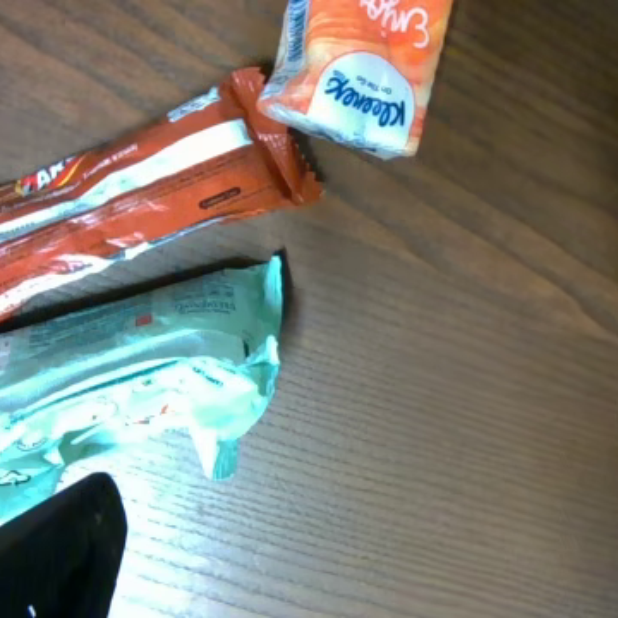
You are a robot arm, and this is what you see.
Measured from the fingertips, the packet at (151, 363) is 102 mm away.
